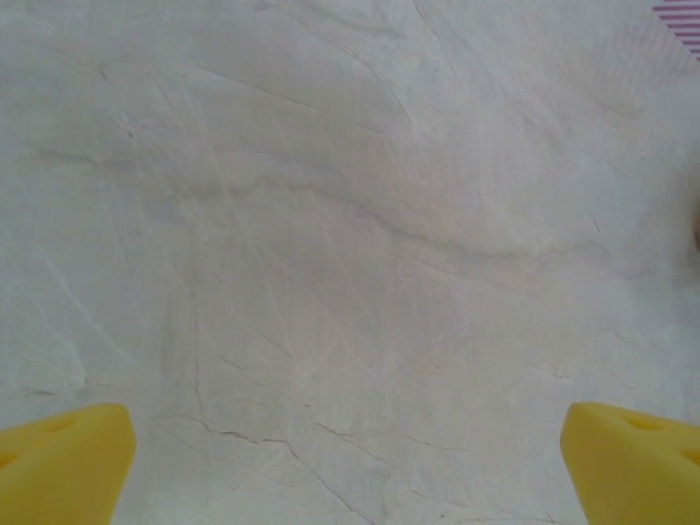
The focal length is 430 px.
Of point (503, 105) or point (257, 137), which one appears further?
point (503, 105)

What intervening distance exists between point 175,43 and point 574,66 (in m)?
0.291

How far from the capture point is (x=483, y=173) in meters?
0.264

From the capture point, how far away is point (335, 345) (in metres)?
0.202

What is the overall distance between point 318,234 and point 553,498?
20.0 cm

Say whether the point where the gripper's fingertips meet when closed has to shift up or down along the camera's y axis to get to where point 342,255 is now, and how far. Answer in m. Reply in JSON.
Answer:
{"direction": "up", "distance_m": 0.039}

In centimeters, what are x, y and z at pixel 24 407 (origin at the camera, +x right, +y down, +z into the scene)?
(-11.2, 5.0, 14.9)

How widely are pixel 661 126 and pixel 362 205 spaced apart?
0.311 m

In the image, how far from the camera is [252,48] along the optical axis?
212 millimetres

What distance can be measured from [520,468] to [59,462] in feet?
0.765

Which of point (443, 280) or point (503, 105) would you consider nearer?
point (443, 280)

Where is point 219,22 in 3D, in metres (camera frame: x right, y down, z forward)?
(-0.061, -0.118, 0.207)

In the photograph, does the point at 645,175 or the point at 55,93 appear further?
the point at 645,175

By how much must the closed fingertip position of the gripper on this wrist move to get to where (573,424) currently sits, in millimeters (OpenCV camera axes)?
(48, -1, -2)

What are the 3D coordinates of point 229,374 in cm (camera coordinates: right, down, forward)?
(-4.8, 4.6, 18.0)

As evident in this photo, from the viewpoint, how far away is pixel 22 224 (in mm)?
158

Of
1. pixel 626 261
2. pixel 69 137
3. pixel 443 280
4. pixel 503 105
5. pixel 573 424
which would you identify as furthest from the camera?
pixel 626 261

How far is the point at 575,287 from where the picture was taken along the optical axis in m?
0.281

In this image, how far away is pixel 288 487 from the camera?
182 millimetres

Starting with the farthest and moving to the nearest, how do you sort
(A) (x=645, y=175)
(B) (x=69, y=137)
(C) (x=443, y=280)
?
(A) (x=645, y=175) > (C) (x=443, y=280) > (B) (x=69, y=137)

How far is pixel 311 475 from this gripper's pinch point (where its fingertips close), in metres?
0.111

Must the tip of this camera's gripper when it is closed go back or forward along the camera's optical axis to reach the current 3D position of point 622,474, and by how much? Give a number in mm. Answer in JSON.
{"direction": "back", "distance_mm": 17}

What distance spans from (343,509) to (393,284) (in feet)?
0.350

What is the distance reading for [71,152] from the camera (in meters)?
0.170

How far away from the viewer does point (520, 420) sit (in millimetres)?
241

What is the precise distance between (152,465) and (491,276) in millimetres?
196

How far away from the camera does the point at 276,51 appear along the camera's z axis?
218mm
